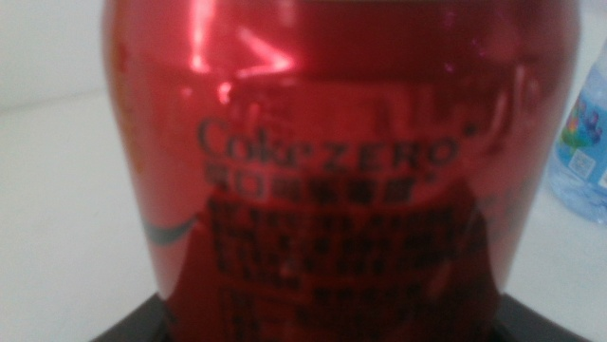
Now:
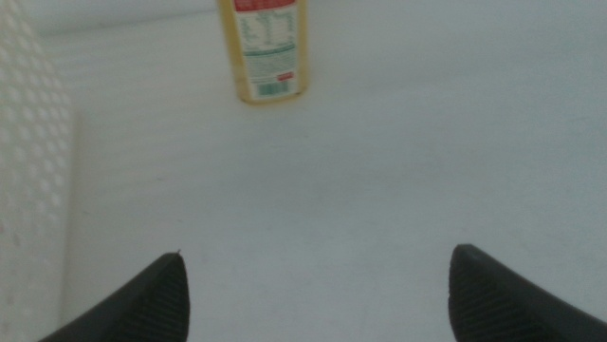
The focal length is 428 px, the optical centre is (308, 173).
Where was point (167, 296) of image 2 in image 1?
on the gripper
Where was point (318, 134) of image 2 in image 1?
out of view
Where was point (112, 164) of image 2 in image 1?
out of view
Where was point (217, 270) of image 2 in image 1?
out of view
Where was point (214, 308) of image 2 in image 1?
out of view
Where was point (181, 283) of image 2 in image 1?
on the gripper
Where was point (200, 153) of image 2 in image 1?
out of view
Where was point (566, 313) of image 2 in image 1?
on the gripper
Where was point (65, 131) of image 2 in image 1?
out of view
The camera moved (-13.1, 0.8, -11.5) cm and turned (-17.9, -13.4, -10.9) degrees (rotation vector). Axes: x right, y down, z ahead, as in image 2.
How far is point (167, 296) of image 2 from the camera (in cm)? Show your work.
Match in image 1: it moves with the camera, so can't triangulate
Depth ≈ 10.2 cm
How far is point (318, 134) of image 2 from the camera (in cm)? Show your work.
Match in image 1: out of view, so can't triangulate
Depth ≈ 33.1 cm
